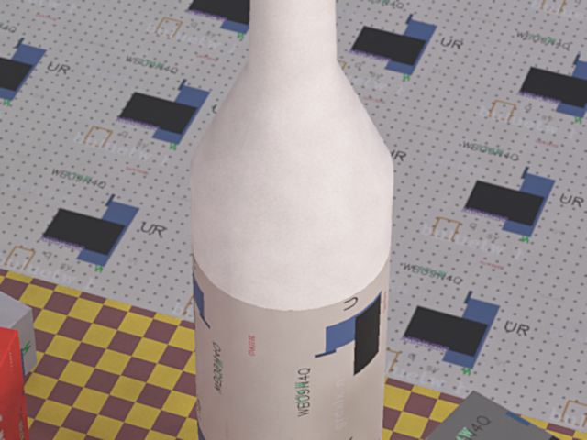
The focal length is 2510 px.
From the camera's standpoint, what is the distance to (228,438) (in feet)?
3.263

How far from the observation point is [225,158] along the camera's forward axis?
90.6 cm

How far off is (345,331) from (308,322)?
0.018 meters

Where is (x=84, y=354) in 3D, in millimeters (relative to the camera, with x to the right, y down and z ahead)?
(-93, 60, 1117)

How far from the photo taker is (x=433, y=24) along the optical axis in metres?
2.744

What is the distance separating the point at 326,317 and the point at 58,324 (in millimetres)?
227

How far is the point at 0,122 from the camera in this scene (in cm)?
262.5

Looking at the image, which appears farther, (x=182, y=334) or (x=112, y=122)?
(x=112, y=122)

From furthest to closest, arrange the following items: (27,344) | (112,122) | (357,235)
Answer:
(112,122) → (27,344) → (357,235)

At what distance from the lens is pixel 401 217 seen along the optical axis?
8.288 ft

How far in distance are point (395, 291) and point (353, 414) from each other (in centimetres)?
146.9

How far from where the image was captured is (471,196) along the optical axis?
2549 mm

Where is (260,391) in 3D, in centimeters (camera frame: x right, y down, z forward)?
(-1.3, 6.6, 96.5)

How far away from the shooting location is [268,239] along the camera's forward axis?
906 mm

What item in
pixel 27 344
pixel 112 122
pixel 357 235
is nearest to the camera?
pixel 357 235

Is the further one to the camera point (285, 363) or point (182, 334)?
point (182, 334)

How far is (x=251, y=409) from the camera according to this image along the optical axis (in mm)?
974

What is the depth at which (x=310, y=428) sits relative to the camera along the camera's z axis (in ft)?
3.209

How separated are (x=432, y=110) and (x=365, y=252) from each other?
1.726m

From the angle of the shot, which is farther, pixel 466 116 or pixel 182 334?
pixel 466 116

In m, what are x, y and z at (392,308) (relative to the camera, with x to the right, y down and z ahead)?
(0.096, 0.086, 2.436)

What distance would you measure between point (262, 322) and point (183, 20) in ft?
6.006

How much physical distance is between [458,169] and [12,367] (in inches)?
63.07
